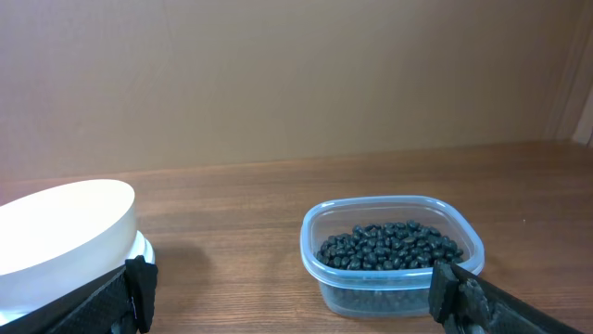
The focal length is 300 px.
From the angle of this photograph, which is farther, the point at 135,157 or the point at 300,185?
the point at 135,157

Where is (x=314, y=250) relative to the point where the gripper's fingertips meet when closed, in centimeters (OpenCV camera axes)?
(2.2, 5.1, 21.5)

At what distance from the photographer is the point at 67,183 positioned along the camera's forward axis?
0.629 meters

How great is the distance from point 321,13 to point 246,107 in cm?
21.6

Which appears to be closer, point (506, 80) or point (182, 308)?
point (182, 308)

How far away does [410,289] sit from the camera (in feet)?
0.779

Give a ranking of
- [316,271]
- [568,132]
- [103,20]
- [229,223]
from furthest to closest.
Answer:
[568,132]
[103,20]
[229,223]
[316,271]

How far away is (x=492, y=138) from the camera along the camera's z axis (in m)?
0.611

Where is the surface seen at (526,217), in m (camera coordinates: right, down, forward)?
(0.313, 0.069, 0.399)

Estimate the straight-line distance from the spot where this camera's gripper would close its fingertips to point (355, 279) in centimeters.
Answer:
16.6

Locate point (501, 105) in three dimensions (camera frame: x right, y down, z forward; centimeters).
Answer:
(40.6, -11.9, 58.1)

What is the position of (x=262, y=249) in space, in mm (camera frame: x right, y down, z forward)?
(-40, 107, 390)

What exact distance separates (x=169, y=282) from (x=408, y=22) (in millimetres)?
544

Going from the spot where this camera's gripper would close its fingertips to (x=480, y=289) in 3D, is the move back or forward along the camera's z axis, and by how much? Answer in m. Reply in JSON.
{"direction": "back", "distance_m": 0.021}

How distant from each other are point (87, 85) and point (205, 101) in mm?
226

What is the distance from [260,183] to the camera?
55.3cm

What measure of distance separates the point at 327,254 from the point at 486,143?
0.500 meters

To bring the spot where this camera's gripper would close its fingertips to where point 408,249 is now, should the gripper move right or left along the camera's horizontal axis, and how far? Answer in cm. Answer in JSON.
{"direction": "right", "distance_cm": 10.7}

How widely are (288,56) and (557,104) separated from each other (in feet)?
1.736

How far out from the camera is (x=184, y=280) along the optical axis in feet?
1.150

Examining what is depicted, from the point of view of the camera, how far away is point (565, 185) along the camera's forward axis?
1.507ft

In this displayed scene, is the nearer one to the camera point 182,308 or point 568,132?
point 182,308

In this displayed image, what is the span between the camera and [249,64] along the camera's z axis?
21.74 inches

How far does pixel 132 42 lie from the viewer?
0.536 m

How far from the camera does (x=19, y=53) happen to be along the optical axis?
0.547 m

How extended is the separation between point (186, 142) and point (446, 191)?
494 mm

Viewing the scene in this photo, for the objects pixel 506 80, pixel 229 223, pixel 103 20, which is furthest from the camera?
pixel 506 80
